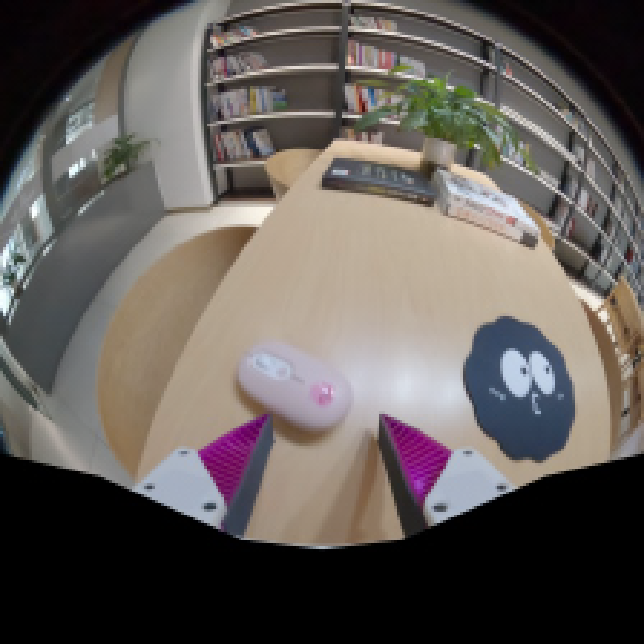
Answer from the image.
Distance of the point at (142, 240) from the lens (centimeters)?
About 180.9 cm.
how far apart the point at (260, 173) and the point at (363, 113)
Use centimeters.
My estimate is 119.0 cm.
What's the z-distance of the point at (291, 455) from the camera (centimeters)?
Looks like 18.6 cm.
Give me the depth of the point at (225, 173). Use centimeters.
The depth is 205.1 cm.
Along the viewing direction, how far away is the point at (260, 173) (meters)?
Its depth is about 2.107 m.
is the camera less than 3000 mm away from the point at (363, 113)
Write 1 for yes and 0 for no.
1
